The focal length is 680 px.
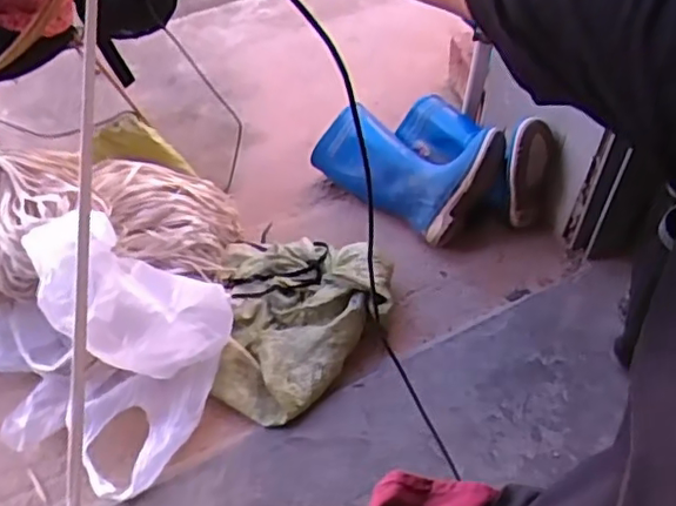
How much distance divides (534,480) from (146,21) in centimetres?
102.3

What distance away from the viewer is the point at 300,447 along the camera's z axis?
1.014 meters

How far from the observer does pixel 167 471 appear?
1.010 meters

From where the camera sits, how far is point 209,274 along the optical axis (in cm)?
116.1

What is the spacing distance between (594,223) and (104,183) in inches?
30.88

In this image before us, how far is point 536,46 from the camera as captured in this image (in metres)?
0.348

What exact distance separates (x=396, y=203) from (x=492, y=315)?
0.250 meters

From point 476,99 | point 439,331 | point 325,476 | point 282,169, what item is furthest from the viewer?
point 282,169

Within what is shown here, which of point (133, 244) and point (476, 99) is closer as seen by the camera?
point (133, 244)

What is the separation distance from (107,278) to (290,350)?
291 mm

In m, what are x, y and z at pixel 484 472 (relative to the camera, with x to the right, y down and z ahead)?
(0.208, 0.311, 0.966)

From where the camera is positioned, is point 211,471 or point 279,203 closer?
point 211,471

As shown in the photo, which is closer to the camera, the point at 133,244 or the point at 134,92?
the point at 133,244

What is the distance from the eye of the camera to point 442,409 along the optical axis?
101.1 cm

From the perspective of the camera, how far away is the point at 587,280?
109.7 cm

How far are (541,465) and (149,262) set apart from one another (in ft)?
2.194

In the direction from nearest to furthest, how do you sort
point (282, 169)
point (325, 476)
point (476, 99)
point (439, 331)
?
point (325, 476)
point (439, 331)
point (476, 99)
point (282, 169)

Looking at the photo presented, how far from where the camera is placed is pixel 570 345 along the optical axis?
1.041 metres

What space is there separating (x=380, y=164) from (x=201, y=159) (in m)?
0.467

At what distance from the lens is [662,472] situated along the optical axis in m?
0.282

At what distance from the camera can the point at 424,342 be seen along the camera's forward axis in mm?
1086

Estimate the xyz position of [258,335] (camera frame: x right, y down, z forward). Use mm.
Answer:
(-126, 130, 1086)

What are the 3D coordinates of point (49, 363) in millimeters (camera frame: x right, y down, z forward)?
(-443, 170, 1065)
